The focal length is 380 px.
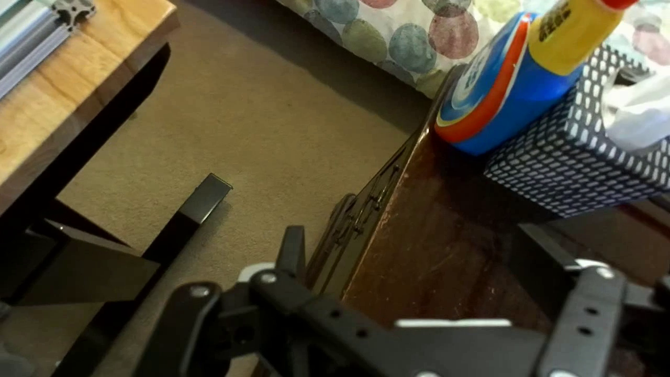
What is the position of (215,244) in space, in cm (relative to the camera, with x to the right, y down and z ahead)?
(-34.4, 15.1, 108.1)

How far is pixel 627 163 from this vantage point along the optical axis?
1.000ft

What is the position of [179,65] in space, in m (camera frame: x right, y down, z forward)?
(-0.489, -0.388, 1.186)

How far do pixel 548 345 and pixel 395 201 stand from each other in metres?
0.323

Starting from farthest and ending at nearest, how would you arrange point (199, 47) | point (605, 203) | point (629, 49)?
point (199, 47), point (629, 49), point (605, 203)

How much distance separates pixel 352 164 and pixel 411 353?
1.139 m

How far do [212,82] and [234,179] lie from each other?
1.045ft

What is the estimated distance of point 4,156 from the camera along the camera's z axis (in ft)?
1.057

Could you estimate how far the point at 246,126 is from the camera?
1178 mm

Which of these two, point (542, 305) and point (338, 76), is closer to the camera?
point (542, 305)

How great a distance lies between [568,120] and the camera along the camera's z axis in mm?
310

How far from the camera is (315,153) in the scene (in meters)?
1.196

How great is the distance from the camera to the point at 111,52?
1.179ft

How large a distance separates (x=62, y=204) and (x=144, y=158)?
0.766ft

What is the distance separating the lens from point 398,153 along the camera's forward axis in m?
0.631

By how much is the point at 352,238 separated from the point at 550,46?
42.7 cm

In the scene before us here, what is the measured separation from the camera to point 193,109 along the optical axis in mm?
1161

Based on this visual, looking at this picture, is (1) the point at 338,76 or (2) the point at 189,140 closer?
(2) the point at 189,140

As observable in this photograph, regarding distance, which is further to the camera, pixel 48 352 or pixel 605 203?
pixel 48 352

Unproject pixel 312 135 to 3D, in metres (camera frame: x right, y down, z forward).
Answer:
(-0.079, -0.176, 1.207)

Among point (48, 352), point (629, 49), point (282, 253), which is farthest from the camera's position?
point (629, 49)

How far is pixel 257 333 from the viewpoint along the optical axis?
0.115 m

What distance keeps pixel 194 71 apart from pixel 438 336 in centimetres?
126.0
